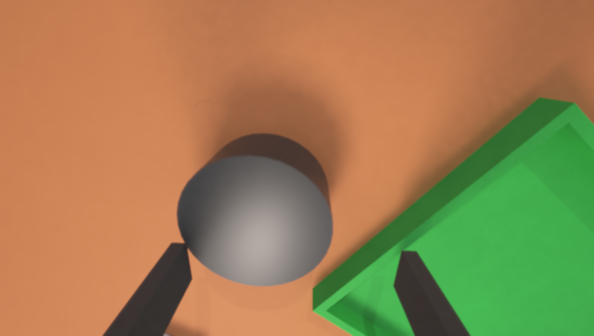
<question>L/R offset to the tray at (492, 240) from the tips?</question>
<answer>9.1 centimetres to the right, approximately.</answer>
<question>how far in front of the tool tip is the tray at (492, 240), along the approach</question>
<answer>About 1.5 centimetres, forward only.</answer>
